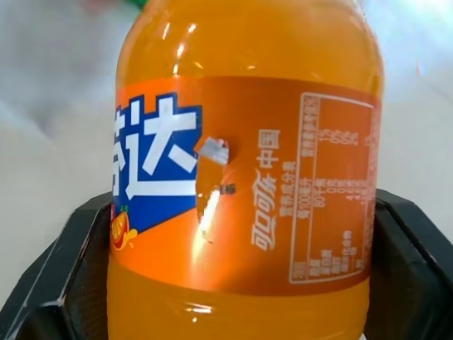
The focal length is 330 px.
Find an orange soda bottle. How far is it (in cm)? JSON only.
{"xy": [245, 135], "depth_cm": 5.6}
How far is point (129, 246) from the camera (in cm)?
6.3
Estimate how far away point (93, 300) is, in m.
0.065
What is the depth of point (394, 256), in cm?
6.5
